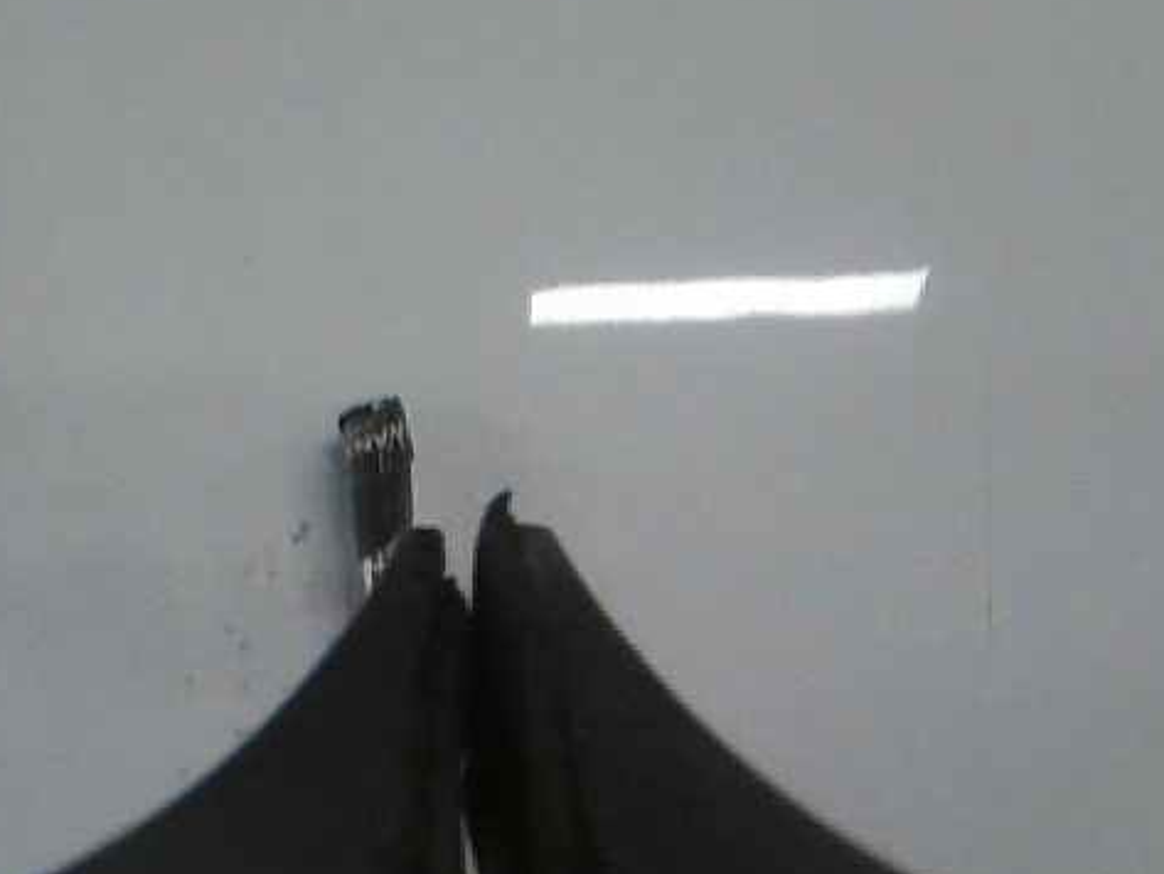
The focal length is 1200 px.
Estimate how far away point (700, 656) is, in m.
0.389
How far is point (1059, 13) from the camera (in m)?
0.390
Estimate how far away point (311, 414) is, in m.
0.388
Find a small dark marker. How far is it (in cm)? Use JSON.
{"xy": [377, 483], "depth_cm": 35.8}
